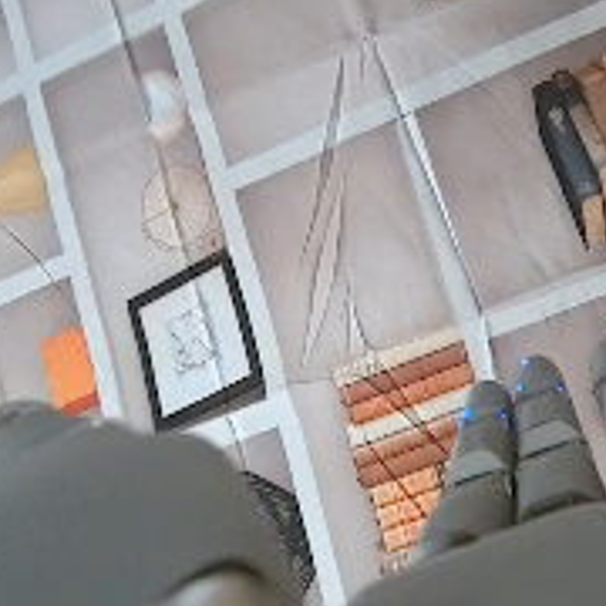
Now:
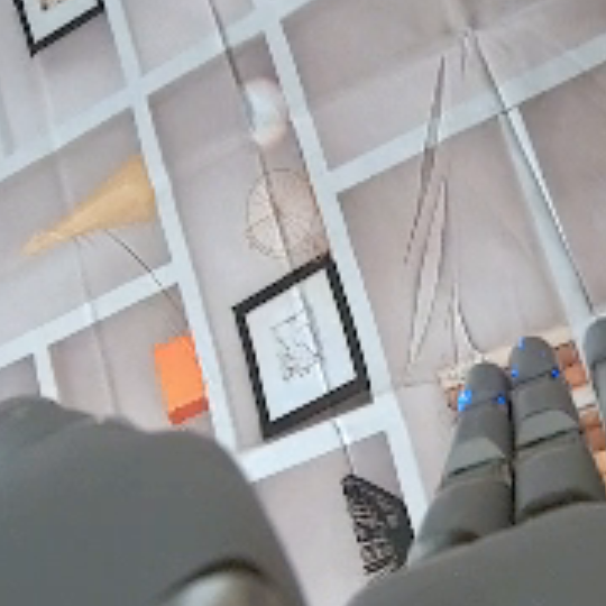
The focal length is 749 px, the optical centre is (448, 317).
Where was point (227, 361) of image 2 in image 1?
[120, 356]
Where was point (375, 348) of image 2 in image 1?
[271, 345]
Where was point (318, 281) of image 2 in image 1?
[214, 277]
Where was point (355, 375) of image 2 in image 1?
[250, 372]
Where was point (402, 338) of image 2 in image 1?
[297, 335]
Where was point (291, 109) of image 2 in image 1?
[189, 104]
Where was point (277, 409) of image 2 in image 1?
[170, 404]
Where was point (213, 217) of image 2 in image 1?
[108, 209]
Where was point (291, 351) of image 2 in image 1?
[185, 347]
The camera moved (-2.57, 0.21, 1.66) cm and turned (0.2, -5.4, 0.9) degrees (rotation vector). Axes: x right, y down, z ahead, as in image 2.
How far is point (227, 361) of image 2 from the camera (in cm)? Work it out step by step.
Same point in image 1: (120, 356)
Lens distortion: small
Corrected for the turn = (120, 356) rotated by (-0.2, 5.4, -0.9) degrees = (202, 362)
Disparity in x = 202 - 227 = -25 px
Pixels from centre = 202 - 448 = -246 px
Depth = (focal length × move right - pixels from centre × move ahead) / disparity = (749 × (-2.57) - (-246) × 1.66) / (-25) = (-1924.93 - (-408.36)) / (-25) = -1516.57 / (-25) = 60.7 cm
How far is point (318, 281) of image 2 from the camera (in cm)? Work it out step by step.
Same point in image 1: (214, 277)
Lens distortion: small
Corrected for the turn = (214, 277) rotated by (-0.2, 5.4, -0.9) degrees = (289, 284)
Disparity in x = 289 - 318 = -29 px
Pixels from centre = 289 - 448 = -159 px
Depth = (focal length × move right - pixels from centre × move ahead) / disparity = (749 × (-2.57) - (-159) × 1.66) / (-29) = (-1924.93 - (-263.94)) / (-29) = -1660.99 / (-29) = 57.3 cm
